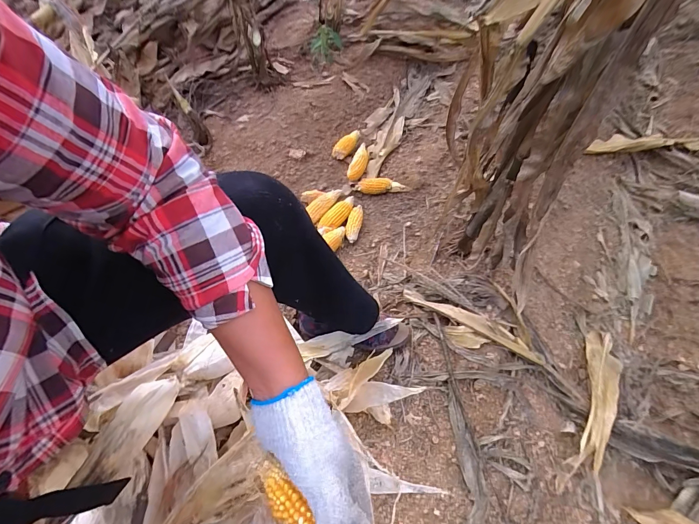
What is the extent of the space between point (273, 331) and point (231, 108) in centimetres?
98.4

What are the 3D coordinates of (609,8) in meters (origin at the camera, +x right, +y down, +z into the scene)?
(0.291, -0.284, 0.371)

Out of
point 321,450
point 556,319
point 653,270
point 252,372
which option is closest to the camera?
point 321,450

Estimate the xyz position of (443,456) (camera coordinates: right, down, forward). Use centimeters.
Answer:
(17.6, 36.3, 62.1)

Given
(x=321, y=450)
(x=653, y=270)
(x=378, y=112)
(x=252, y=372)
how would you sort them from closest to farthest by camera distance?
(x=321, y=450) → (x=252, y=372) → (x=653, y=270) → (x=378, y=112)

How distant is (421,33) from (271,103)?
2.133 feet

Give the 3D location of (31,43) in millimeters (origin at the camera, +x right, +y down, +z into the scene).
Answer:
(-165, -114, 172)

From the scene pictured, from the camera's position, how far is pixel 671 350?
0.787m

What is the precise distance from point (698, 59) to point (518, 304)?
1622mm

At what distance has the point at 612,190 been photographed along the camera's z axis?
41.51 inches

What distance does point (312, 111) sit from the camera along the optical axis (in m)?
1.044

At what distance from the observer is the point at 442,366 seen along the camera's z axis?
70.3 centimetres

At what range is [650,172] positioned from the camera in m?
1.126

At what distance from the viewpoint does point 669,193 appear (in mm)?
995

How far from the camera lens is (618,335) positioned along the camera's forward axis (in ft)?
2.713

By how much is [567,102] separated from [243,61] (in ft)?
3.219

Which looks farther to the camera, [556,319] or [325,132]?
[325,132]

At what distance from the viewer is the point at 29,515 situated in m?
0.297

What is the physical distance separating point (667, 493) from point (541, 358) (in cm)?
32.3

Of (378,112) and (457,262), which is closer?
(457,262)

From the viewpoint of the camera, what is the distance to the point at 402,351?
27.25 inches

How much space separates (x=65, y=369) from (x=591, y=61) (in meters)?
0.688

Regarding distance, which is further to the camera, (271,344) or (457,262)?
(457,262)
